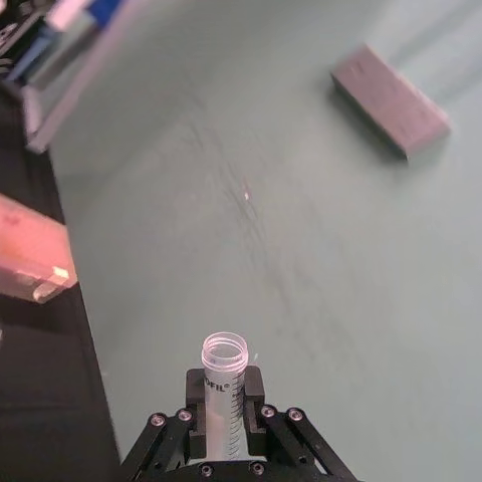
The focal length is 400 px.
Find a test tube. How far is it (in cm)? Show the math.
Pixel: (225, 355)
Edges: (205, 396), (242, 396)
Apparent span = 242 - 205 = 37 px
Real span ≈ 1.4 cm
Depth = focal length × real span / apparent span = 400 × 1.4 / 37 = 15.1 cm
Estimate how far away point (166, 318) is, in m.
0.857
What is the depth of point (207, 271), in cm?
84.1
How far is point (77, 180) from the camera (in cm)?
113.7
